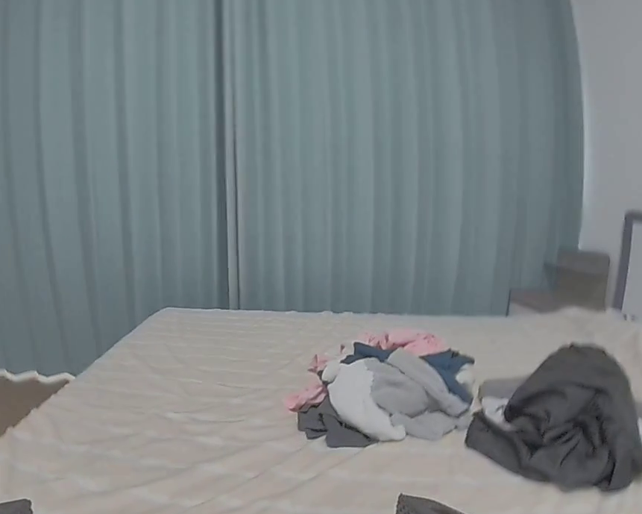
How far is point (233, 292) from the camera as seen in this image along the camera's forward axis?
1.64 metres

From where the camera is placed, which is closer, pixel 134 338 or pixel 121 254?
pixel 134 338

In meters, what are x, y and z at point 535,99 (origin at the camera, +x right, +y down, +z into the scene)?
(1.057, -0.765, 1.798)

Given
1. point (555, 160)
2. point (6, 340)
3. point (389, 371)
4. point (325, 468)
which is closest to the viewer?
point (325, 468)

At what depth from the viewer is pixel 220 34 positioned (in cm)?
151.7

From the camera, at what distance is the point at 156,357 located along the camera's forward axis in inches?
36.34

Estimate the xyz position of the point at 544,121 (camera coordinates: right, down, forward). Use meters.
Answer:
(1.110, -0.666, 1.822)

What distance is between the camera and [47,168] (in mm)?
1454

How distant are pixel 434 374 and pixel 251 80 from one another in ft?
4.50

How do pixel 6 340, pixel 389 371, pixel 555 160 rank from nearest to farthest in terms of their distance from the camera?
pixel 389 371
pixel 6 340
pixel 555 160

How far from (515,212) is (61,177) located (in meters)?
2.11

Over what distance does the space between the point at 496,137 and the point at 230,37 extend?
124.3 cm

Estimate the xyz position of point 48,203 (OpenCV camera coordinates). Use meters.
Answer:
(-1.209, -0.285, 1.475)

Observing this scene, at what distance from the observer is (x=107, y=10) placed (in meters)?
1.41

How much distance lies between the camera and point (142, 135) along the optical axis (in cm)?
152.1

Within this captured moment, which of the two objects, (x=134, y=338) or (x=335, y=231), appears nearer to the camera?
(x=134, y=338)

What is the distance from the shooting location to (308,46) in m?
1.59

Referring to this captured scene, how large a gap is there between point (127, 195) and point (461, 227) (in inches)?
58.79

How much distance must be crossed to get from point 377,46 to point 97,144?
4.238 feet

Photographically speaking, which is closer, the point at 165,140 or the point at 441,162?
the point at 165,140

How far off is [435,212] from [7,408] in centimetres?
212.7

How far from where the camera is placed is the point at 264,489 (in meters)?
0.46

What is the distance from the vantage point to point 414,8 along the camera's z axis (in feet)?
5.41
